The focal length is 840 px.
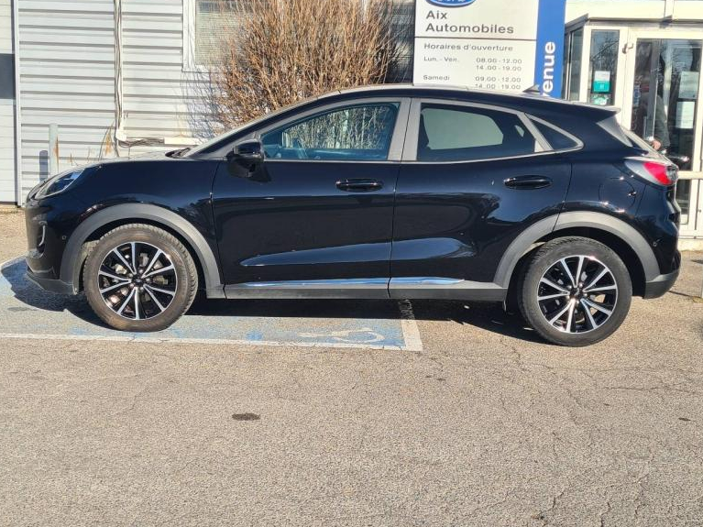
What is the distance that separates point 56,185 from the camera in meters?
5.97

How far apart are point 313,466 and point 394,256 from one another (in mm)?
2161

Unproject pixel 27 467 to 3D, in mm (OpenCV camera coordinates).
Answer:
(-1434, 903, 3737)

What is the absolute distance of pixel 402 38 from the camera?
10.8 m

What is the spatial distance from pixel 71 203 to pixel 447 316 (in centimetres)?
295

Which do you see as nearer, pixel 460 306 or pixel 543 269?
pixel 543 269

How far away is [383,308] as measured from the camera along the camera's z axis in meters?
6.88

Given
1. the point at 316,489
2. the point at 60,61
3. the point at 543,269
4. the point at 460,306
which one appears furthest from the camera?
the point at 60,61

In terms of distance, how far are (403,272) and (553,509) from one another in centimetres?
248

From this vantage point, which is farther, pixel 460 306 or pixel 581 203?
pixel 460 306

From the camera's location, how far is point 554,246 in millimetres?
5747

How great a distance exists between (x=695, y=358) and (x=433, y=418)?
2.27 metres

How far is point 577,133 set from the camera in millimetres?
5768

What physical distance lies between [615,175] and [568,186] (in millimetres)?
319

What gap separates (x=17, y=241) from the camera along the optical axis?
372 inches

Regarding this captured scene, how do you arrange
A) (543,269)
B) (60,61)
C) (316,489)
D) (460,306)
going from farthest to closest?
(60,61) > (460,306) > (543,269) > (316,489)

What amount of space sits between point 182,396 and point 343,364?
1104 mm

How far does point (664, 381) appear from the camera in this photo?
5183 millimetres

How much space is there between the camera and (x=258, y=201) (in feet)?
18.7

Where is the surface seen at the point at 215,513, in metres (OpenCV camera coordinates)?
(-0.54, 1.00, 3.39)

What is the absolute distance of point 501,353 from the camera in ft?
18.7

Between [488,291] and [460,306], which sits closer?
[488,291]

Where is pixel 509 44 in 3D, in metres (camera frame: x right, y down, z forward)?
(1.88, -2.61, 10.05)
